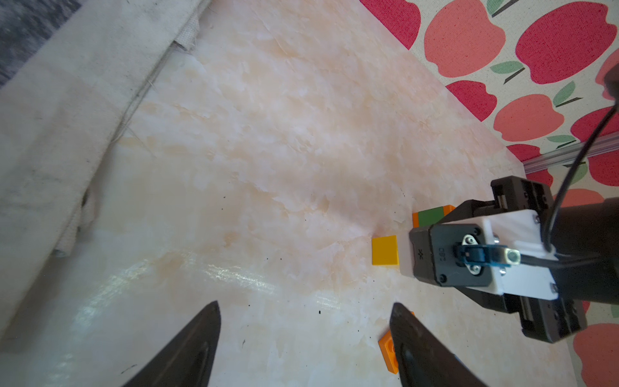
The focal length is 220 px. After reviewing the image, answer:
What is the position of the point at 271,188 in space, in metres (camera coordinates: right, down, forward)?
(-0.036, -0.001, 0.230)

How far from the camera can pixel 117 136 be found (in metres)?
0.173

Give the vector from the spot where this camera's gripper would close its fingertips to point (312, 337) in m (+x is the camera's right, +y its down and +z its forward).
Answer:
(0.007, 0.084, 0.114)

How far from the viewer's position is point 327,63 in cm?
33.6

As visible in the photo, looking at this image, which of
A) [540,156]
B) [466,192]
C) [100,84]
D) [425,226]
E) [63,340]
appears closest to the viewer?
[425,226]

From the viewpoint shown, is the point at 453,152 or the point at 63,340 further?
the point at 453,152

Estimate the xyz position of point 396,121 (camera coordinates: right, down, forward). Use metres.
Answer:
(0.167, -0.117, 0.395)

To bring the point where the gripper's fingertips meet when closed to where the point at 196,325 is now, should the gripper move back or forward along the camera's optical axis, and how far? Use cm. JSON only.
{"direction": "back", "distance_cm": 1.7}

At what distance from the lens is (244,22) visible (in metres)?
0.272

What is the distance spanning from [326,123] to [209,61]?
0.505ft

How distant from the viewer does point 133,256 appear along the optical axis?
0.520 ft

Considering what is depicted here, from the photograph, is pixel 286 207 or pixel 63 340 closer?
pixel 63 340

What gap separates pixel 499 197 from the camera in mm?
138

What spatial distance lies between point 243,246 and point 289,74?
0.216 metres

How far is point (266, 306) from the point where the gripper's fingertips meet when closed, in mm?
118

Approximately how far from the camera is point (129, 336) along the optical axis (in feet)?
0.482

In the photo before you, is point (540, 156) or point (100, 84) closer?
point (100, 84)

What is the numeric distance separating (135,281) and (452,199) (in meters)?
0.488

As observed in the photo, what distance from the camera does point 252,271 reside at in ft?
0.649

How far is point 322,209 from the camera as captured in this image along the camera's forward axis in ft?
0.845

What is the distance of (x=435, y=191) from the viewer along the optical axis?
39.7cm

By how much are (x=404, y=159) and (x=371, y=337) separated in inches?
10.35

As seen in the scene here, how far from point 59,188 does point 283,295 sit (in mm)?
177

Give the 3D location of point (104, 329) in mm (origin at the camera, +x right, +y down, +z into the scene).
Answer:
(-132, 86, 142)

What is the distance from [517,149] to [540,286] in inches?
34.15

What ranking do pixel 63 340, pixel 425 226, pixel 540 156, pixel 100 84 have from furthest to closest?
pixel 540 156, pixel 100 84, pixel 63 340, pixel 425 226

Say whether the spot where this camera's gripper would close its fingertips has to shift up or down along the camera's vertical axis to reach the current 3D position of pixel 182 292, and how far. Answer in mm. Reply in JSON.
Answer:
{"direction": "down", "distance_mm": 24}
